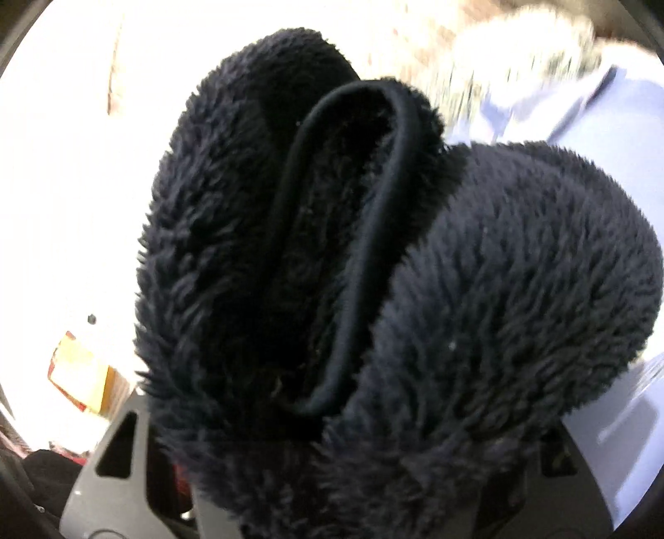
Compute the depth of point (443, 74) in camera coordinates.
I'd say 38.4 cm.
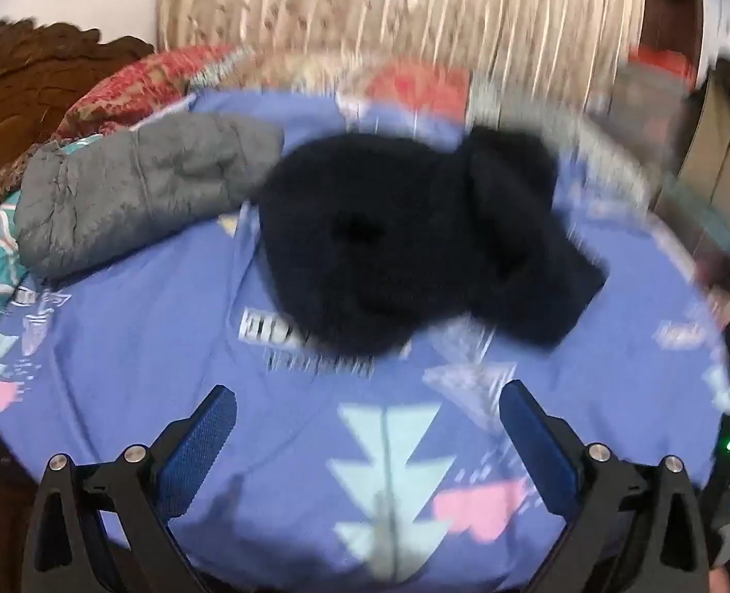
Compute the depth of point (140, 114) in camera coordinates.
I'd say 52.6 cm.
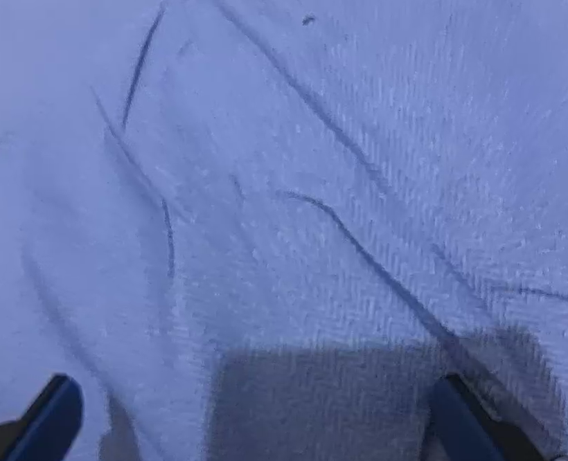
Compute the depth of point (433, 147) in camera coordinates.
I'd say 12.1 cm.
